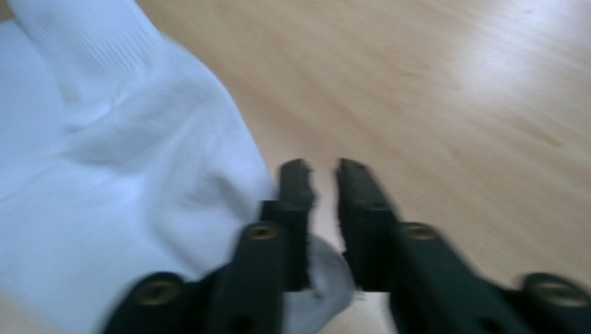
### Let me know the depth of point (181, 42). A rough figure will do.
0.21 m

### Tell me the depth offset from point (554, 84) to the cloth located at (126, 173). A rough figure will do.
-0.04 m

